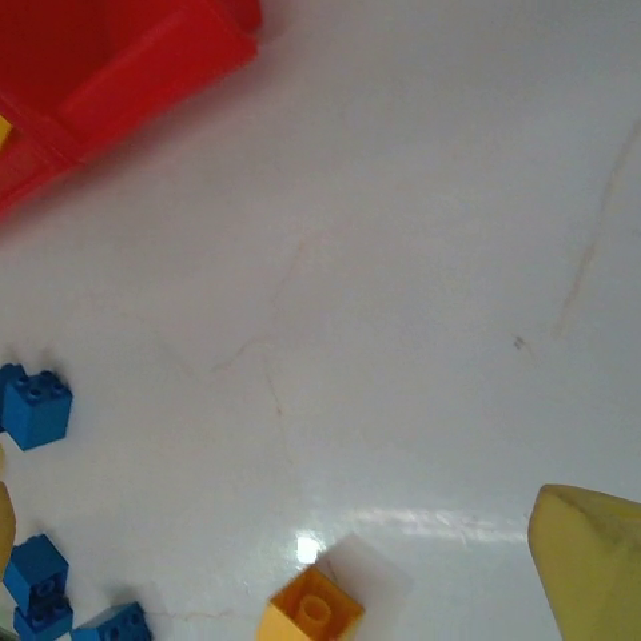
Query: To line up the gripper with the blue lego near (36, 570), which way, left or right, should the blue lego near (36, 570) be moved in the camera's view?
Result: right
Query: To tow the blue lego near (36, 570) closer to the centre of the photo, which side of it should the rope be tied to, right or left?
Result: right
